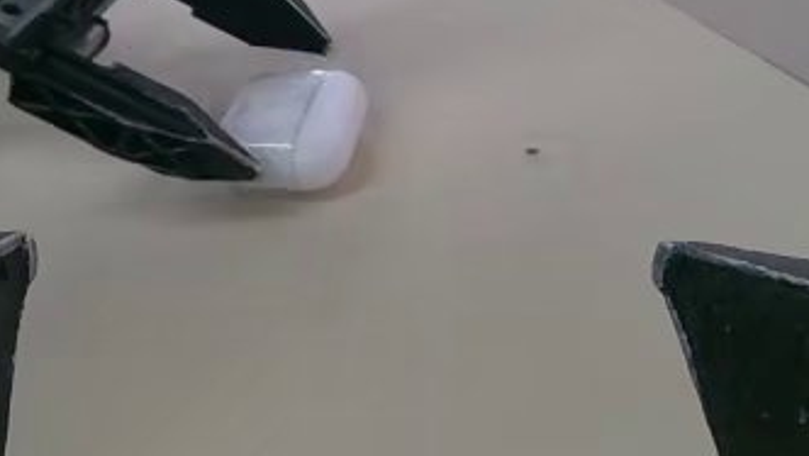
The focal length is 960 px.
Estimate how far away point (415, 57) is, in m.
0.345
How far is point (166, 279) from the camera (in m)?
0.272
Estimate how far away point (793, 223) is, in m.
0.249
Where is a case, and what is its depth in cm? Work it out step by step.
Pixel: (303, 123)
Opposite edges: (242, 143), (366, 118)
Size in pixels = √((366 − 242)² + (143 − 118)²) = 126 px
Physical size ≈ 4.0 cm
Depth = focal length × physical size / size in pixels = 960 × 4.0 / 126 = 30.5 cm
